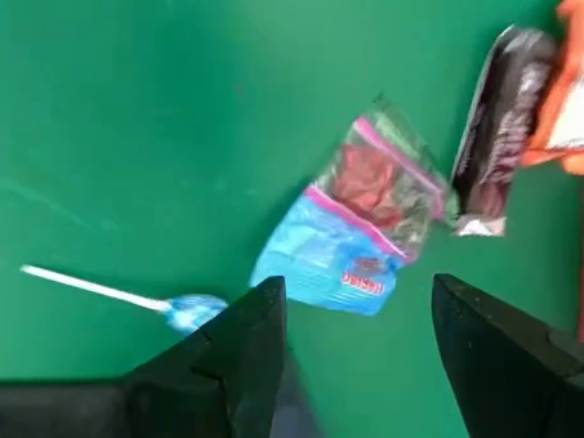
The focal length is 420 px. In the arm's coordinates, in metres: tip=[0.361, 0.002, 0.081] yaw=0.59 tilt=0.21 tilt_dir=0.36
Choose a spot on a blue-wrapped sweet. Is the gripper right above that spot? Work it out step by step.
Blue-wrapped sweet: pixel (338, 219)
Going straight down, the gripper lands at: (308, 210)
Offset right in the picture ~ 0.013 m
Offset up in the picture ~ -0.005 m
Picture right, in the arm's axes = (cos(yaw), sin(yaw)) = (cos(0.59), sin(0.59)) = (0.831, 0.556)
Picture up, in the arm's axes = (-sin(yaw), cos(yaw)) = (-0.556, 0.831)
Move = offset right * picture right + offset up * picture up = 0.013 * (0.831, 0.556) + (-0.005) * (-0.556, 0.831) = (0.014, 0.003) m
Target = tip + move = (0.361, 0.002) + (0.014, 0.003) = (0.375, 0.005) m
Length of the move = sqrt(0.014**2 + 0.003**2) = 0.014 m
Lined up (within 0.02 m)? 0.014 < 0.02, so yes
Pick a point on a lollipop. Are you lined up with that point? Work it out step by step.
Lollipop: pixel (192, 311)
Going straight down, the gripper lands at: (308, 210)
Offset right in the picture ~ -0.050 m
Offset up in the picture ~ -0.041 m
Picture right, in the arm's axes = (cos(yaw), sin(yaw)) = (cos(0.59), sin(0.59)) = (0.831, 0.556)
Picture up, in the arm's axes = (-sin(yaw), cos(yaw)) = (-0.556, 0.831)
Move = offset right * picture right + offset up * picture up = -0.050 * (0.831, 0.556) + (-0.041) * (-0.556, 0.831) = (-0.019, -0.062) m
Target = tip + move = (0.361, 0.002) + (-0.019, -0.062) = (0.342, -0.060) m
Length of the move = sqrt((-0.019)**2 + (-0.062)**2) = 0.065 m
Lined up (within 0.02 m)? 0.065 >= 0.02, so no
